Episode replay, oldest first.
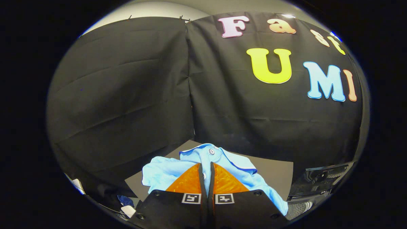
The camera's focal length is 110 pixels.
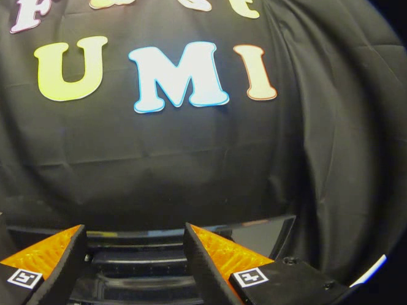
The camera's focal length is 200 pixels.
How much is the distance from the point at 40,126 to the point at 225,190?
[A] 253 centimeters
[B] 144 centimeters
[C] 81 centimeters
C
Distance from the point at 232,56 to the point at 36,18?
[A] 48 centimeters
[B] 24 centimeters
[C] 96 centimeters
C
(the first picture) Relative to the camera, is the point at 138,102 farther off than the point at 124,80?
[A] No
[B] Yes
B
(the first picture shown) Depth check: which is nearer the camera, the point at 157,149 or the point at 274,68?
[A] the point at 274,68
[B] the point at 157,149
A
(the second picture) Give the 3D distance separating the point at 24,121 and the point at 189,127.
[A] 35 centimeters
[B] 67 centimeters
B
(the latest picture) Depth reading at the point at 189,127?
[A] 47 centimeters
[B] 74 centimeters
B
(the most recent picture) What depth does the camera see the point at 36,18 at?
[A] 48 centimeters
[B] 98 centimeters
A
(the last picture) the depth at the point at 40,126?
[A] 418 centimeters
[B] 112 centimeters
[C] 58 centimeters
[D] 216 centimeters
C
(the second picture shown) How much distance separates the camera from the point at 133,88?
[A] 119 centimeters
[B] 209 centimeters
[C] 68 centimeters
C
